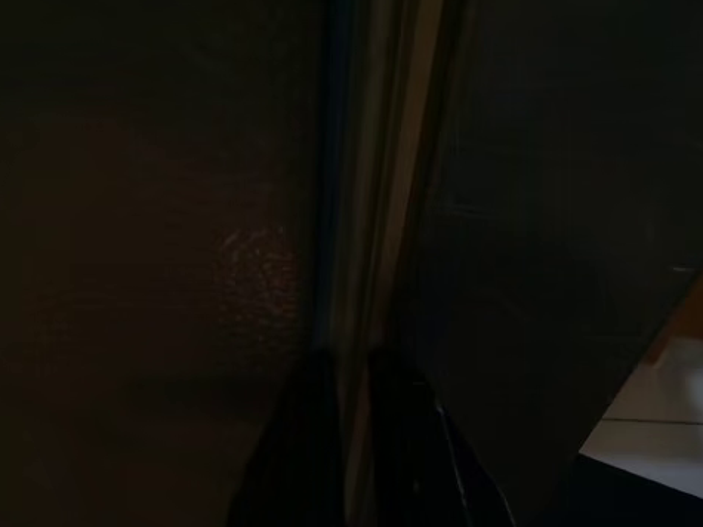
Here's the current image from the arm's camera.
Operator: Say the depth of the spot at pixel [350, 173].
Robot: Roughly 8.3 cm.
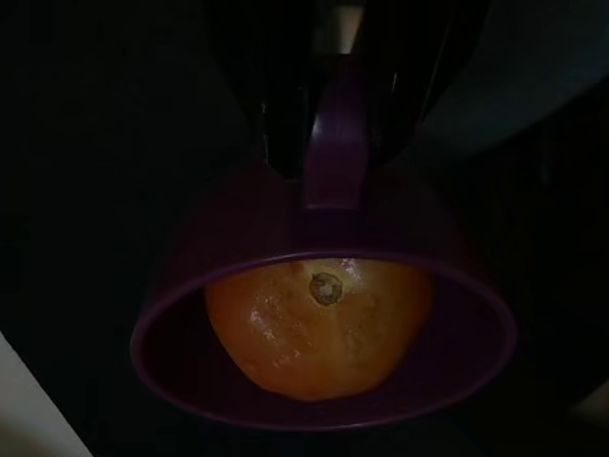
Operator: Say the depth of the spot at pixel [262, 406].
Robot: Roughly 15.0 cm.
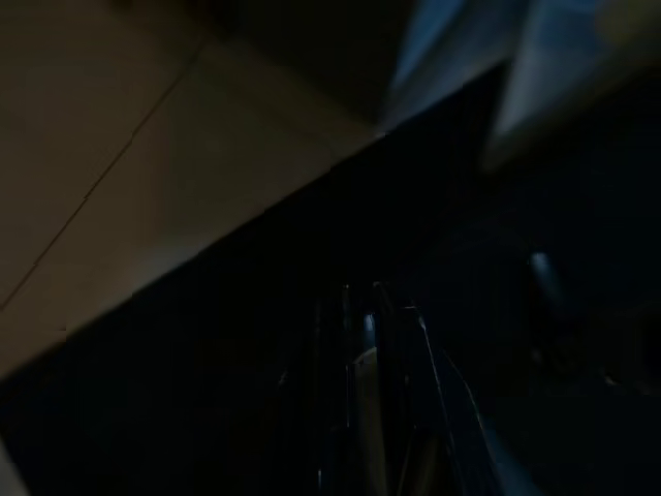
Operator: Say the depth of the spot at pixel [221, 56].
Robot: Roughly 75.3 cm.
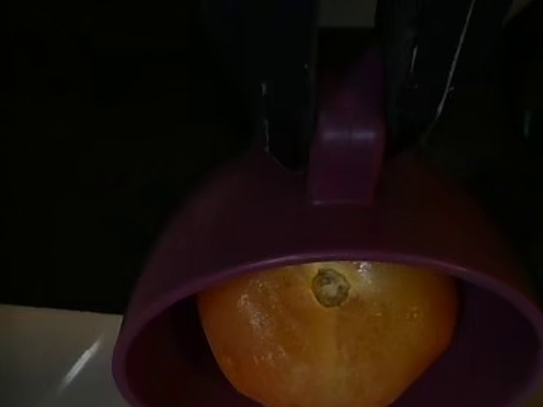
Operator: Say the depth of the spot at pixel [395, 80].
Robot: Roughly 7.5 cm.
